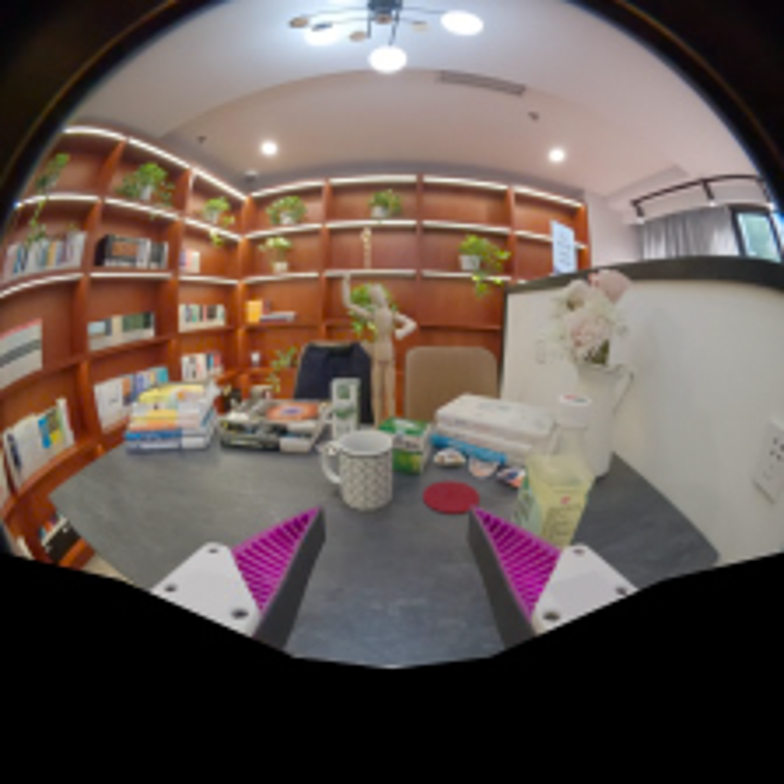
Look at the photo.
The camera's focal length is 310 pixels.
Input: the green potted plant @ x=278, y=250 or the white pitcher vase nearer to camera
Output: The white pitcher vase
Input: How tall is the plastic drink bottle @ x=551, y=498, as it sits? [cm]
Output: Around 21.6 cm
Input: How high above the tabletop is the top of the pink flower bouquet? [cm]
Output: Around 36.9 cm
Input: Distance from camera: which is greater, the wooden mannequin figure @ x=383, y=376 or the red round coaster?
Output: The wooden mannequin figure
